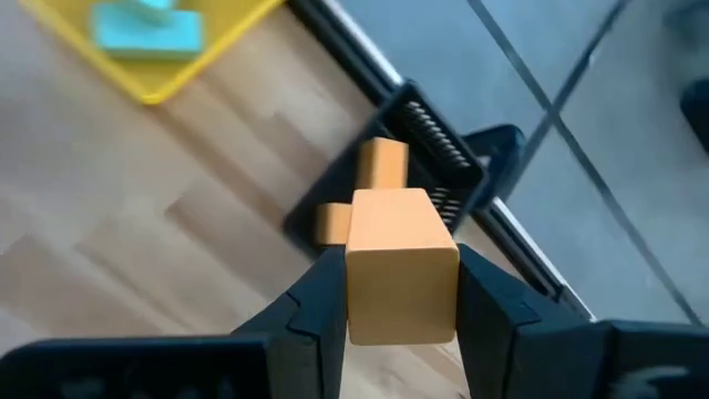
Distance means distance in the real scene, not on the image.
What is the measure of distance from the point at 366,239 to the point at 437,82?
1.17 meters

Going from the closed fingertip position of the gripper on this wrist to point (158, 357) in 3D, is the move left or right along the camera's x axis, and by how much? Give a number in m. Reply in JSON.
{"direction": "left", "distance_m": 0.031}

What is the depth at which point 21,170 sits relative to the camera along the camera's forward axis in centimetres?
21.0

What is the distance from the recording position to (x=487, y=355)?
72mm

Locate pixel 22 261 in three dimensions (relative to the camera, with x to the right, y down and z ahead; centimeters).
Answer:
(-19.8, 3.5, 20.8)

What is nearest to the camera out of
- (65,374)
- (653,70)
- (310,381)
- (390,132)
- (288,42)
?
(65,374)

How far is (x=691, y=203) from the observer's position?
196.1 centimetres

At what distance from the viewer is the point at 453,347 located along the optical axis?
0.35m

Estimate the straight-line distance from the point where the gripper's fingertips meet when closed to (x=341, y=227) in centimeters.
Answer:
16.4

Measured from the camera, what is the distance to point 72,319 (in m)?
0.22

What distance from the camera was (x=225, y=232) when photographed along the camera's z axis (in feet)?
0.86

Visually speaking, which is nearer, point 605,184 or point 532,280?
point 532,280

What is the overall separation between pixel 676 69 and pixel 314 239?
2.58m

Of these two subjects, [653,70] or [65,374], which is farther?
[653,70]

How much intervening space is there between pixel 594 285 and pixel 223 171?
1674mm

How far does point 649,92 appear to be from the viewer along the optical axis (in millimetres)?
1834

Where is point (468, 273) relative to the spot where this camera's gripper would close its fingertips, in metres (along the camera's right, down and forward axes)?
(0.015, -0.001, -0.024)

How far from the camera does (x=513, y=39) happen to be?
1396 millimetres

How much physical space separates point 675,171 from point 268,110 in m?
2.38

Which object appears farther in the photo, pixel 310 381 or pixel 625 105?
pixel 625 105

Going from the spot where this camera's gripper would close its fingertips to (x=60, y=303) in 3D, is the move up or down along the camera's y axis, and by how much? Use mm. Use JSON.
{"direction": "down", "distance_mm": 43}

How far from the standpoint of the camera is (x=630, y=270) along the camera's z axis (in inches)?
64.23

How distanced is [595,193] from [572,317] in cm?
177.7

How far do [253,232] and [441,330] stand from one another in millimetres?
203

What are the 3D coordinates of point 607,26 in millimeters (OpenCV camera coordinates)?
(1182, -841, 1706)

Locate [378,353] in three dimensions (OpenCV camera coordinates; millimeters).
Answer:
(15, 133, 314)

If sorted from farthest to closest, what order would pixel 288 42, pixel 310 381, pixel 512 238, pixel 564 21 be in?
pixel 564 21, pixel 512 238, pixel 288 42, pixel 310 381
